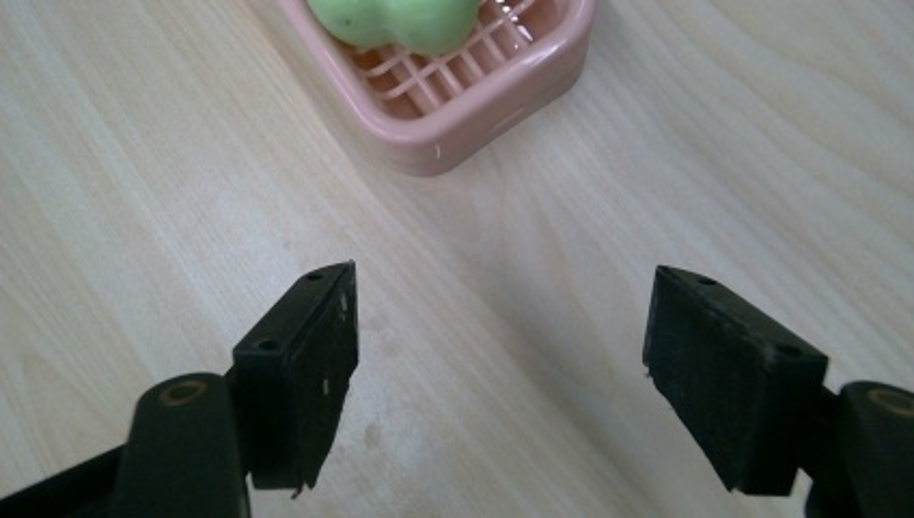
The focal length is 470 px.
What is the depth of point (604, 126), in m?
0.165
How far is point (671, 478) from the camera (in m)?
0.158
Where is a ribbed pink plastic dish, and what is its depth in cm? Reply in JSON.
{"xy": [417, 91], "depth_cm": 15.8}
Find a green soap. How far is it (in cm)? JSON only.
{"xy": [421, 24], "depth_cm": 13.4}
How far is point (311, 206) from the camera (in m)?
0.174
